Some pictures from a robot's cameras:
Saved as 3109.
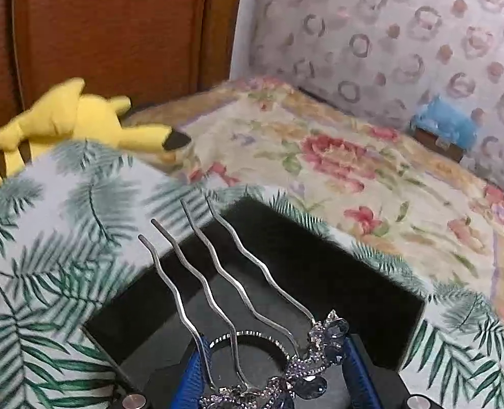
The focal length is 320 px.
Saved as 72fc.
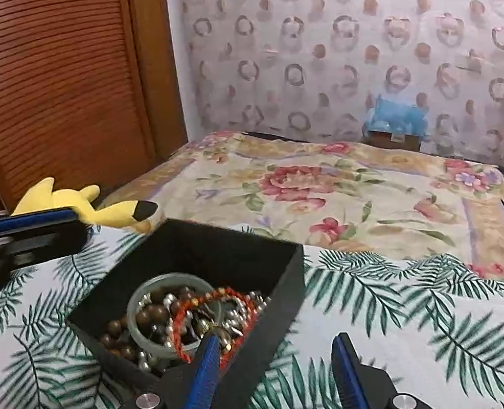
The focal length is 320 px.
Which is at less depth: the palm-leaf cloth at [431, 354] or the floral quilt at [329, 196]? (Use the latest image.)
the palm-leaf cloth

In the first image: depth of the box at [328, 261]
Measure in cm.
17.7 centimeters

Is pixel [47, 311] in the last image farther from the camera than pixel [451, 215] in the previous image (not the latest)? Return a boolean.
false

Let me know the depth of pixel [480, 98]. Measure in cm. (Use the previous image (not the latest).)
137.9 centimeters

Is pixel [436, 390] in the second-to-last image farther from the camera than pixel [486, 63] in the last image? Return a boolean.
false

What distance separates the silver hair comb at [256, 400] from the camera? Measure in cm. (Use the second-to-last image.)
9.9 centimeters

